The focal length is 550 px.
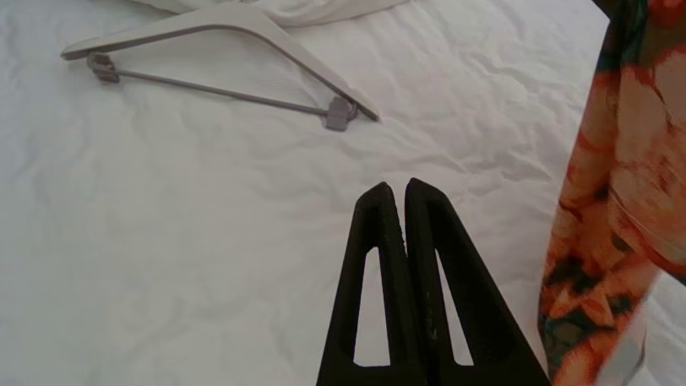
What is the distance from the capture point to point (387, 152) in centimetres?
75.4

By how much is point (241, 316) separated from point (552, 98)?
56.7 cm

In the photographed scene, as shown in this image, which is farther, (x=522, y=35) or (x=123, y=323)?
(x=522, y=35)

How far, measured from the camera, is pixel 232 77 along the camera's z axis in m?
0.80

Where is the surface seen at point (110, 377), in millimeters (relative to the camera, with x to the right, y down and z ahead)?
(-230, 183, 533)

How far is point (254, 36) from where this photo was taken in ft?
2.61

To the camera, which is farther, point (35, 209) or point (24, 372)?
point (35, 209)

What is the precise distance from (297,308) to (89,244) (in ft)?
0.81

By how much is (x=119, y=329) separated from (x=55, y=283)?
9.1 centimetres

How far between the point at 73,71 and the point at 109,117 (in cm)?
10.0

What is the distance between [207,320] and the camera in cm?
58.1

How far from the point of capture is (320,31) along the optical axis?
0.88 m

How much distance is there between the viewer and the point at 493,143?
777 millimetres

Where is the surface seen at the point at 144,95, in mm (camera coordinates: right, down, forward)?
(-272, -133, 763)

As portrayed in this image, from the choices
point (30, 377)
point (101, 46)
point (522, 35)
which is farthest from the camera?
point (522, 35)

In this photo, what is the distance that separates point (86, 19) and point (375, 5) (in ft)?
1.45

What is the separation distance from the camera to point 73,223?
0.63m

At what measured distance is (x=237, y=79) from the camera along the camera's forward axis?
79.7 cm

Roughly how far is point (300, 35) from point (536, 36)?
0.40 meters

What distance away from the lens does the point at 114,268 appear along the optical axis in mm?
604

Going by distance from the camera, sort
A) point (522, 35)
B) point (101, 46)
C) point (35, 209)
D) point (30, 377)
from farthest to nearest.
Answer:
point (522, 35) → point (101, 46) → point (35, 209) → point (30, 377)

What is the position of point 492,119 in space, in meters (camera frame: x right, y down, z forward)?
(0.218, -0.106, 0.803)
